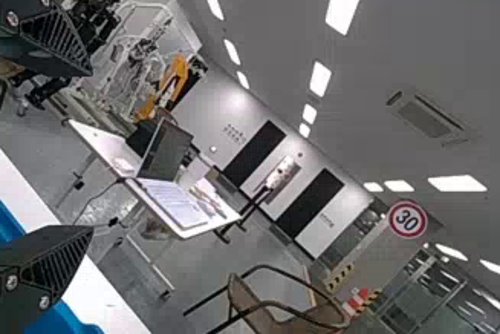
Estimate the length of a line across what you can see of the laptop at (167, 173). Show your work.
Actual span ≈ 34.1 cm
Edges: (157, 126), (178, 225)
Span in pixels = sqrt((178 - 157)^2 + (225 - 126)^2) = 101 px
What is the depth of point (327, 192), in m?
9.034
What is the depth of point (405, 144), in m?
4.790
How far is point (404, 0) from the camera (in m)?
2.584
